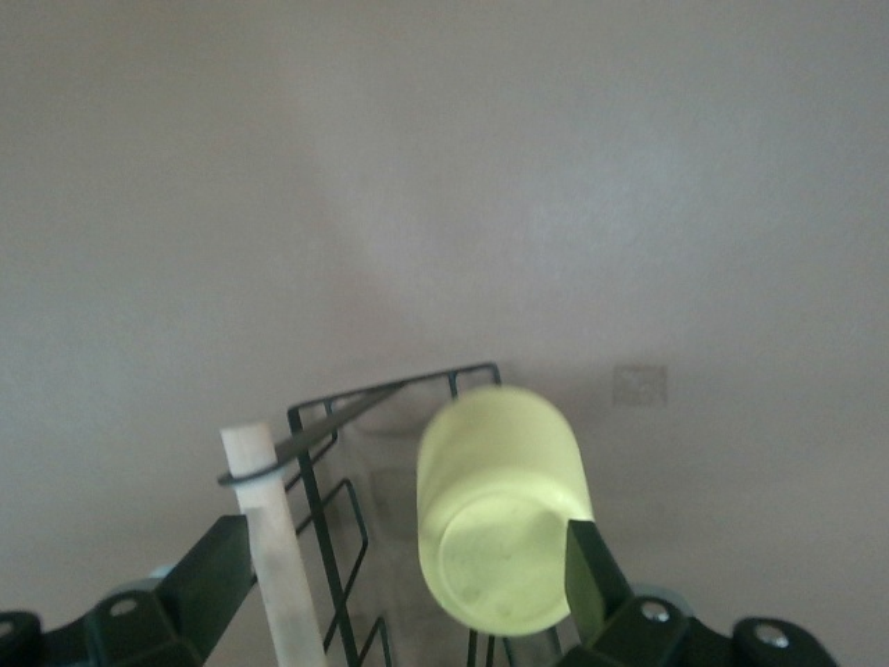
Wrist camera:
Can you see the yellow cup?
yes
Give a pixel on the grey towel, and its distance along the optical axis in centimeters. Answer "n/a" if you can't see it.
n/a
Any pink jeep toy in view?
no
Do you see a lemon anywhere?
no
